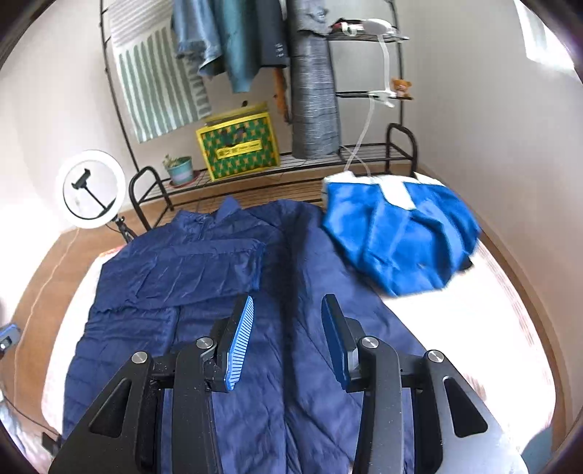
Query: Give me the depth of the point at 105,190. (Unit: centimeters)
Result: about 141.9 cm
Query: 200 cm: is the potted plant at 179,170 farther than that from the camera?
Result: no
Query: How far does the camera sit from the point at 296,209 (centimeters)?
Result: about 47.5 cm
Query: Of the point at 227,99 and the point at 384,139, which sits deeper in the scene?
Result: the point at 384,139
